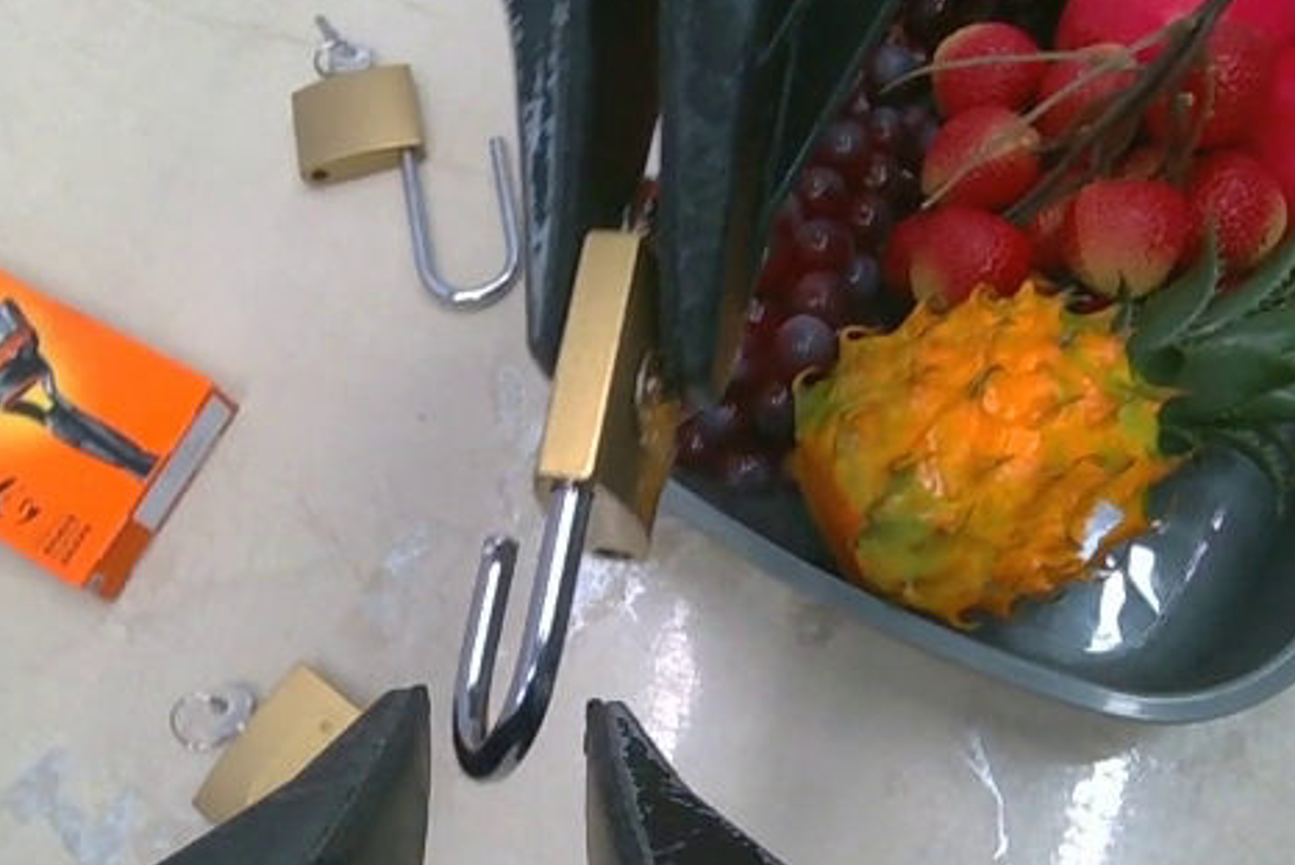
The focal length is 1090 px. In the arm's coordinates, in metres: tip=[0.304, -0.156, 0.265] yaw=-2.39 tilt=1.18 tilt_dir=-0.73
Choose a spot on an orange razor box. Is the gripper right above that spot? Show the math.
Orange razor box: pixel (12, 413)
Going straight down, the gripper lands at: (505, 724)
Error right in the image: about -0.274 m
Error up in the image: about 0.178 m
Image right, in the arm's axes = (cos(yaw), sin(yaw)) = (cos(-2.39), sin(-2.39)) = (-0.731, -0.683)
Image up, in the arm's axes = (-sin(yaw), cos(yaw)) = (0.683, -0.731)
Move = error right * image right + error up * image up = -0.274 * (-0.731, -0.683) + 0.178 * (0.683, -0.731) = (0.322, 0.057) m
Target = tip + move = (0.304, -0.156) + (0.322, 0.057) = (0.626, -0.099) m
Length of the move = sqrt(0.322^2 + 0.057^2) = 0.327 m
Lined up (within 0.02 m)? 0.327 >= 0.02, so no
